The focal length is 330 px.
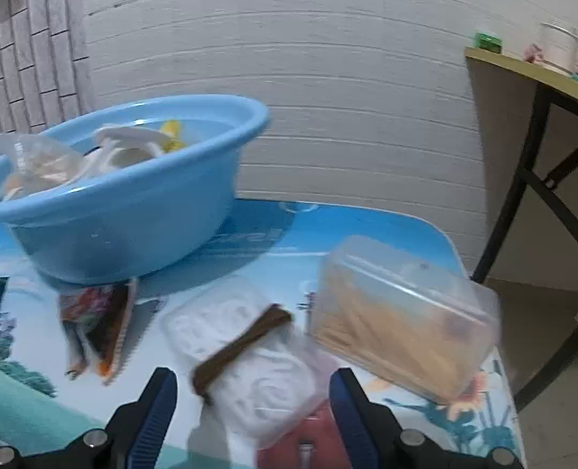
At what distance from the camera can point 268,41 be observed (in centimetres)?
63.7

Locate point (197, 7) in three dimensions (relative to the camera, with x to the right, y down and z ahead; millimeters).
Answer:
(-182, -520, 589)

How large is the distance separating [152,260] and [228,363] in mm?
106

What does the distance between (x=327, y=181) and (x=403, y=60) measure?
14.35 inches

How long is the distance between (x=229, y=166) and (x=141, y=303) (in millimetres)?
110

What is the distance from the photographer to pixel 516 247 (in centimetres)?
85.5

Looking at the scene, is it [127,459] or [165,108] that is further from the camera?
[165,108]

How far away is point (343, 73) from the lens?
668mm

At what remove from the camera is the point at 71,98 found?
707mm

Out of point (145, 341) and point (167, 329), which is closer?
point (167, 329)

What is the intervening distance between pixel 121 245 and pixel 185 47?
2.150 feet

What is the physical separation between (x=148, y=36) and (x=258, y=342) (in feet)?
2.555

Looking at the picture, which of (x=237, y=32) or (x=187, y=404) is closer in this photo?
(x=187, y=404)

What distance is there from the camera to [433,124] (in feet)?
2.316

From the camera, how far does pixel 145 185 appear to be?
0.484 ft

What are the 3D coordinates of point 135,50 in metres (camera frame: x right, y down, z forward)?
(-0.347, -0.464, 0.644)

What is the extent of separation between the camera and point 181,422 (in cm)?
13.2

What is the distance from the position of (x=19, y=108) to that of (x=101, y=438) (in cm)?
110.5

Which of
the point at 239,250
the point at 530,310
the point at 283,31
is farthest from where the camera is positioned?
the point at 530,310

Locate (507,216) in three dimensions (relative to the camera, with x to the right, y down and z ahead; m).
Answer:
(0.539, -0.067, 0.681)

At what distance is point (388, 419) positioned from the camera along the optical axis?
79mm

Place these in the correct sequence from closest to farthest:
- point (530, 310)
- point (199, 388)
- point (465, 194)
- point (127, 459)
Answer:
point (127, 459) < point (199, 388) < point (465, 194) < point (530, 310)

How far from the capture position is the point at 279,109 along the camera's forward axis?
0.729 m
